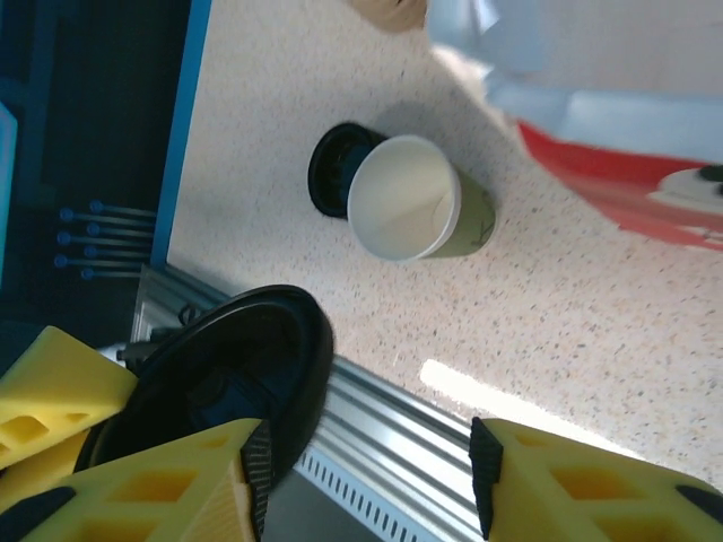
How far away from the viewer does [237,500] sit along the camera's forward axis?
0.242 ft

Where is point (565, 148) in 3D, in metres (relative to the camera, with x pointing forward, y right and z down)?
(0.117, 0.054, -0.034)

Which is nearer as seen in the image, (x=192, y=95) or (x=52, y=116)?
(x=52, y=116)

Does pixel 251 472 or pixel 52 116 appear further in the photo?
pixel 52 116

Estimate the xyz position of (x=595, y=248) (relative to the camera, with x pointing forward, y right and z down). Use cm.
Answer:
(32.4, 17.2, -2.0)

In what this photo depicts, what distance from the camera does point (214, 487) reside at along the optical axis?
2.52 inches

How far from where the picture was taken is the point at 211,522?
0.063m

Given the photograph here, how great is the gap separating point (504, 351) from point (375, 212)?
0.512ft

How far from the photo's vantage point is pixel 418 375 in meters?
0.415

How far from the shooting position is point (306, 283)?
513 millimetres

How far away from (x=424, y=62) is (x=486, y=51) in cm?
33.8

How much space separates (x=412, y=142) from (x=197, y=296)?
1.539 feet

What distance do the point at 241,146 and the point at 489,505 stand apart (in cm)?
59.7

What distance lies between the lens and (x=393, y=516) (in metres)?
0.428

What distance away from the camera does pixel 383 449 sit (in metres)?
0.438

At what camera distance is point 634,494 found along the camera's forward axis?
6.1 centimetres

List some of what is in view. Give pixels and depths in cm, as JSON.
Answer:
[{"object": "lidless takeout coffee cup", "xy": [406, 198], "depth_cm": 37.0}, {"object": "table", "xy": [565, 304], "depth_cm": 33.6}]

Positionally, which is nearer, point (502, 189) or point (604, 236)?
point (604, 236)
